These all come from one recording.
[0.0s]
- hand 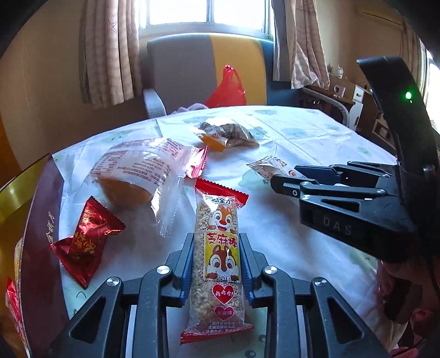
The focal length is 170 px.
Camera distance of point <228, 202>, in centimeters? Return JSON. {"value_cm": 12}
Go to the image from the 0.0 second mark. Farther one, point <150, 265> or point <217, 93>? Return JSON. {"value": "point <217, 93>"}
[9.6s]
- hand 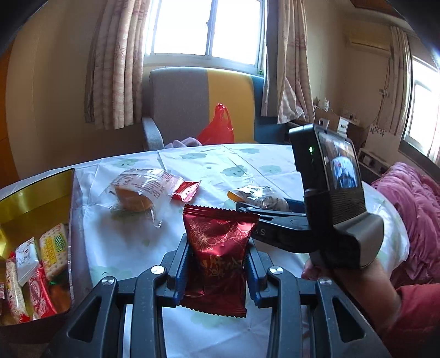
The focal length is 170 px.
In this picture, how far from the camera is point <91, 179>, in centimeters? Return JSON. {"value_cm": 30}
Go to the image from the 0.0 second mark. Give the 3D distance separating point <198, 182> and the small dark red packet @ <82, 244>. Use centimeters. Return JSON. {"value_cm": 11}
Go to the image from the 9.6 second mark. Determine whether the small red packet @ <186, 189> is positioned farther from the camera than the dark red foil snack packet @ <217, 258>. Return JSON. {"value": true}
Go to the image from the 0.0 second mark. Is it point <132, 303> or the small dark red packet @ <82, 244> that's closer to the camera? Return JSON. {"value": "point <132, 303>"}
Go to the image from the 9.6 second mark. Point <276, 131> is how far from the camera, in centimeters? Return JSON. {"value_cm": 132}
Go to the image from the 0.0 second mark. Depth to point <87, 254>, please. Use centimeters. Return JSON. {"value_cm": 10}
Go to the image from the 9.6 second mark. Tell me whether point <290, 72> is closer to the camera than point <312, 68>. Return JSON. {"value": true}
